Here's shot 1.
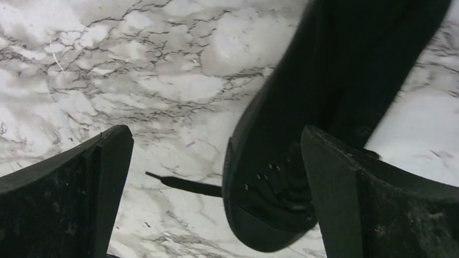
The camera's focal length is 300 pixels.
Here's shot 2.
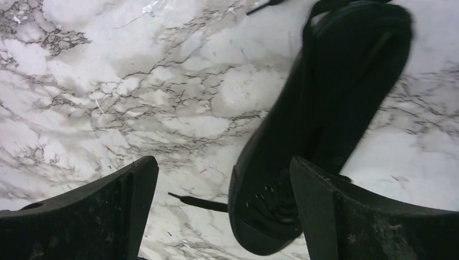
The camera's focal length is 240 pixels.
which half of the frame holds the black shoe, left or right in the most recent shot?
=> right
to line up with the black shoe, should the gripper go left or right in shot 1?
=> right
